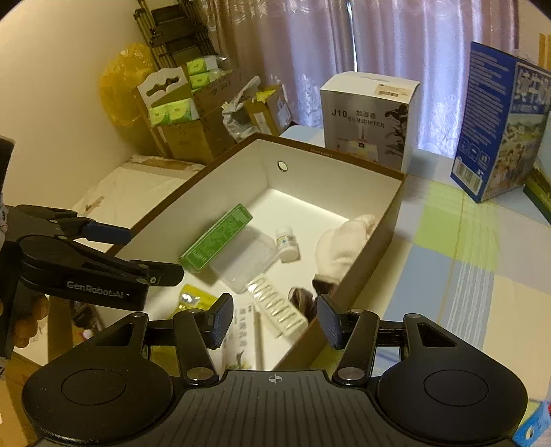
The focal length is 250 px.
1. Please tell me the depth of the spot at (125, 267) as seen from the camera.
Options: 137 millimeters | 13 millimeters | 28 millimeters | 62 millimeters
137 millimeters
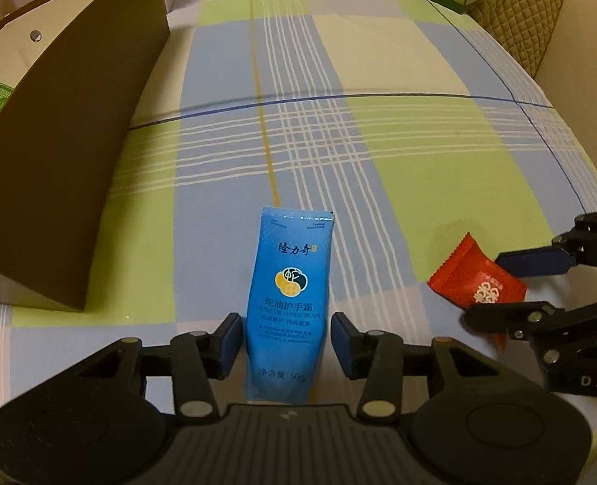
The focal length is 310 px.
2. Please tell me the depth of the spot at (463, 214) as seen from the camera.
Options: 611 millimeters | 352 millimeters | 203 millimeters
203 millimeters
